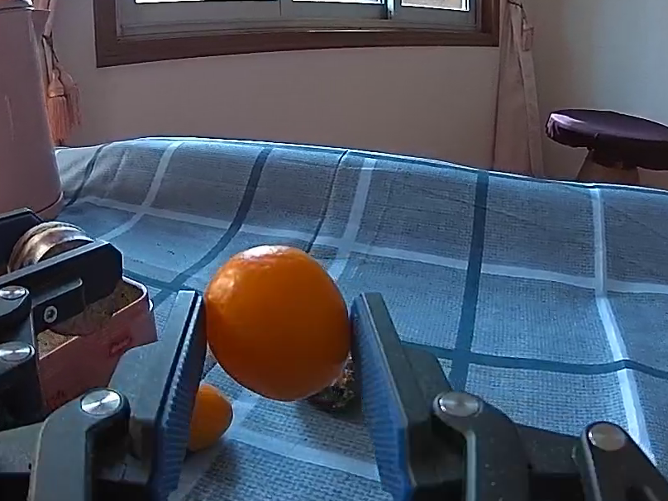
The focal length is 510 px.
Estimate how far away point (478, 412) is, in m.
0.073
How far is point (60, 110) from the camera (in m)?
1.051
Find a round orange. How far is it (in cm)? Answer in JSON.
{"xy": [275, 312], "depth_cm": 11.1}
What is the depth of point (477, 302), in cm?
33.3
